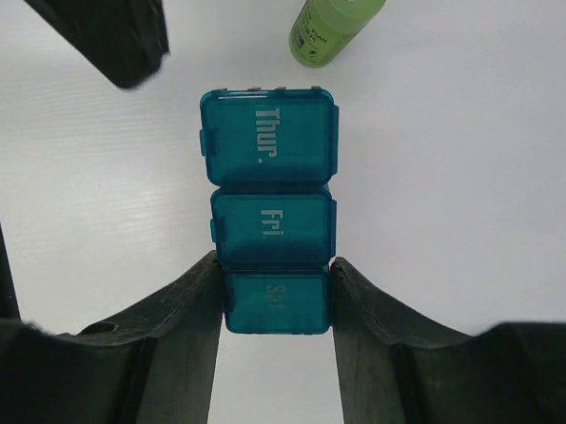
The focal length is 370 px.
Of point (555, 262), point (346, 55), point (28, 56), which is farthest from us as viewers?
point (555, 262)

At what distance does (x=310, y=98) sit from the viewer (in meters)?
0.10

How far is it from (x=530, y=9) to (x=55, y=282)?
560 millimetres

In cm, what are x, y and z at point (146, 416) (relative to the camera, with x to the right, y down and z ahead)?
(-2.5, 3.8, 6.8)

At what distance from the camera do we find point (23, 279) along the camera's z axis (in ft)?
1.05

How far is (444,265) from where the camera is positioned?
0.40 meters

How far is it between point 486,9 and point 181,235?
15.65 inches

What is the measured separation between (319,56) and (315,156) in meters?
0.26

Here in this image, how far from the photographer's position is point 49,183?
0.32m

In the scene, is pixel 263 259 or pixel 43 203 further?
pixel 43 203

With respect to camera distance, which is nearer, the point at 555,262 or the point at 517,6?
the point at 517,6

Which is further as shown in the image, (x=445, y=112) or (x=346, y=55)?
(x=445, y=112)

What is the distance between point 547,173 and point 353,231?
0.25 m

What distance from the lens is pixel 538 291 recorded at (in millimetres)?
430

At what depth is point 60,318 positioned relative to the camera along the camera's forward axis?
1.073 feet

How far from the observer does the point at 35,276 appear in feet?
1.05

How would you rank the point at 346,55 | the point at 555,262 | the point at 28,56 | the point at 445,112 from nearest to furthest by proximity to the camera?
the point at 28,56
the point at 346,55
the point at 445,112
the point at 555,262

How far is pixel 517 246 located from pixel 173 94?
0.40m

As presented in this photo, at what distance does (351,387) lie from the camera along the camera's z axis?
99 mm

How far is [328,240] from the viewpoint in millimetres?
119

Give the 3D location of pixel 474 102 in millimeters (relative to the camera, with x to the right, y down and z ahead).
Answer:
(207, -119, 401)

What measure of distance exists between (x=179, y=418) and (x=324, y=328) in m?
0.06

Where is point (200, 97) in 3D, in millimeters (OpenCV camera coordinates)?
(-76, -105, 343)
